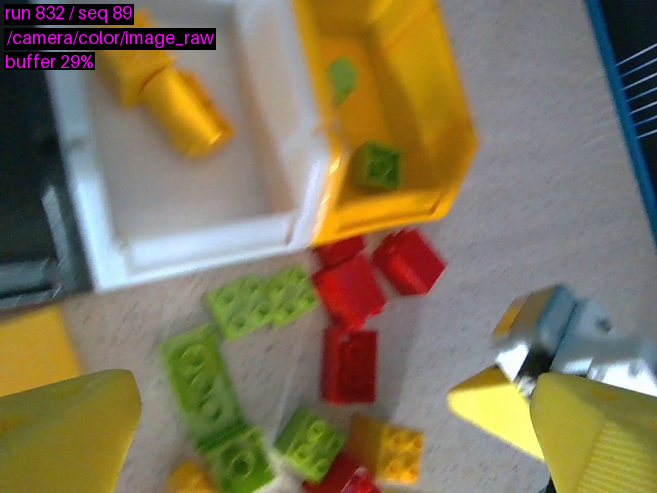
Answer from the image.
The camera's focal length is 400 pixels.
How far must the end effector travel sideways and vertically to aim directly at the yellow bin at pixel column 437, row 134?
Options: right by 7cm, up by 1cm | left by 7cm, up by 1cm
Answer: right by 7cm, up by 1cm
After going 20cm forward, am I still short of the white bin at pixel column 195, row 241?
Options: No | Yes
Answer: No
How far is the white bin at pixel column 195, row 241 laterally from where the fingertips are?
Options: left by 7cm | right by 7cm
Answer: left by 7cm
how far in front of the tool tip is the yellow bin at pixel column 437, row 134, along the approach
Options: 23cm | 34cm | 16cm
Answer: 23cm
